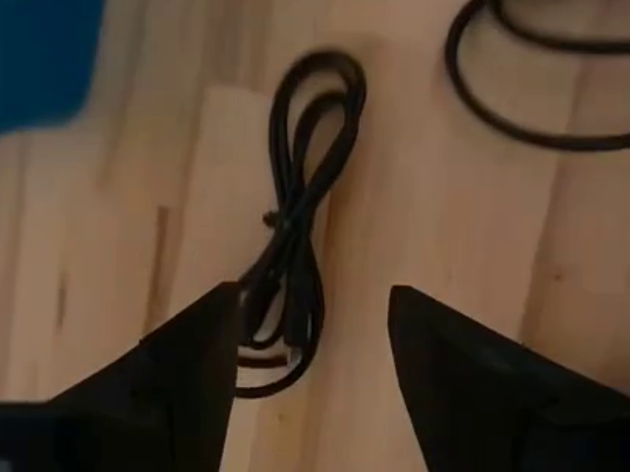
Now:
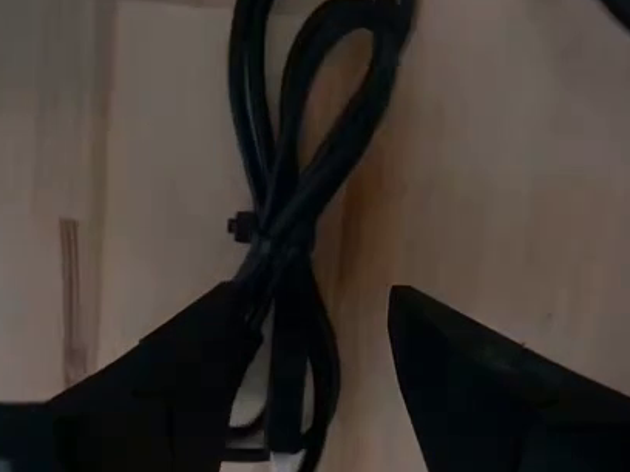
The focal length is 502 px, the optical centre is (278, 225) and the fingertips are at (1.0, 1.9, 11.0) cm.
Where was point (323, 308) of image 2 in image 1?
[316, 268]
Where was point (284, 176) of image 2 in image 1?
[296, 188]
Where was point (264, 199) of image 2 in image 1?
[285, 199]
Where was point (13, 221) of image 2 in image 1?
[129, 207]
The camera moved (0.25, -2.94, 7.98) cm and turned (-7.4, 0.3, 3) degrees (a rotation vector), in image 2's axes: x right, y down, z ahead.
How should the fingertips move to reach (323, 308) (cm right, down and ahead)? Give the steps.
Match in image 1: (316, 268)
Lens distortion: small
With the camera's turn undone = (316, 268) rotated by (7.4, -0.3, -3) degrees = (314, 201)
Parallax in y = 201 − 308 = -107 px
Pixels from centre = 201 − 225 = -24 px
Depth = (focal length × move down − pixels from centre × move ahead) / parallax = (502 × (-2.94) − (-24) × 7.98) / (-107) = (-1475.88 − (-191.52)) / (-107) = -1284.36 / (-107) = 12.0 cm
Right of the camera = (x − centre x) × depth / focal length = (323 − 278) × 12.0 / 502 = 1.1 cm
Down from the camera = (y − centre y) × depth / focal length = (308 − 225) × 12.0 / 502 = 2.0 cm
Offset = (right, down, depth) − fingertips = (1.1, 2.0, 12.0) − (1.0, 1.9, 11.0) = (0.1, 0.1, 1.0) cm
Between the fingers? maybe
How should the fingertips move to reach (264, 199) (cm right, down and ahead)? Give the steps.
Match in image 1: (285, 199)
Lens distortion: small
With the camera's turn undone = (285, 199) rotated by (7.4, -0.3, -3) degrees = (279, 133)
Parallax in y = 133 − 199 = -66 px
Pixels from centre = 133 − 225 = -92 px
Depth = (focal length × move down − pixels from centre × move ahead) / parallax = (502 × (-2.94) − (-92) × 7.98) / (-66) = (-1475.88 − (-734.16)) / (-66) = -741.72 / (-66) = 11.2 cm
Right of the camera = (x − centre x) × depth / focal length = (264 − 278) × 11.2 / 502 = -0.3 cm
Down from the camera = (y − centre y) × depth / focal length = (199 − 225) × 11.2 / 502 = -0.6 cm
Offset = (right, down, depth) − fingertips = (-0.3, -0.6, 11.2) − (1.0, 1.9, 11.0) = (-1.3, -2.5, 0.2) cm
Between the fingers? no
